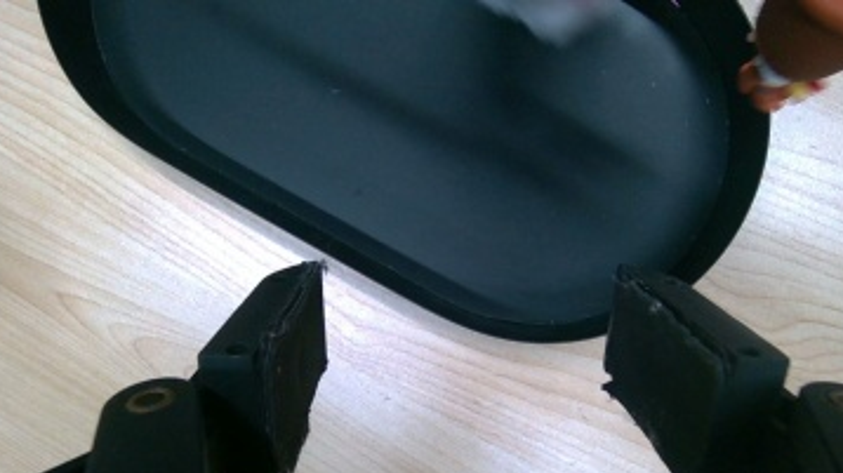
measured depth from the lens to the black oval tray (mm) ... 216
